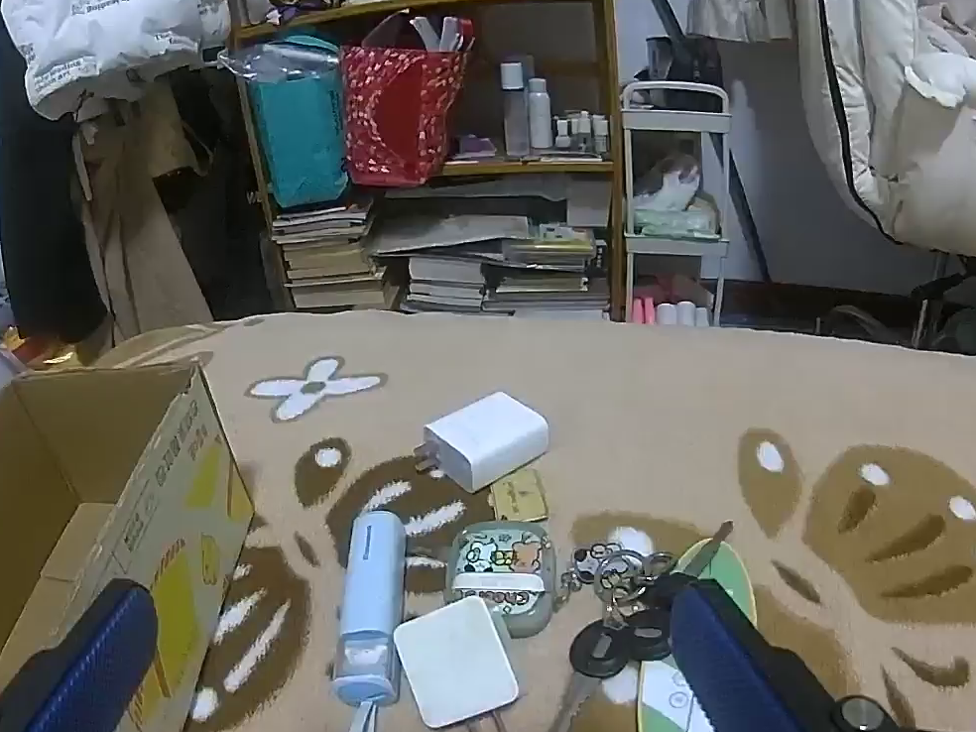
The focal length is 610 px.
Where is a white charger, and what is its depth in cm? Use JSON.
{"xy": [495, 435], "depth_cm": 37.1}
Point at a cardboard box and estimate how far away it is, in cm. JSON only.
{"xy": [81, 481], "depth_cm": 37.2}
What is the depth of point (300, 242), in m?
1.163
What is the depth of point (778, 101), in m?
1.042
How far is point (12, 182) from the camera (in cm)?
90.9
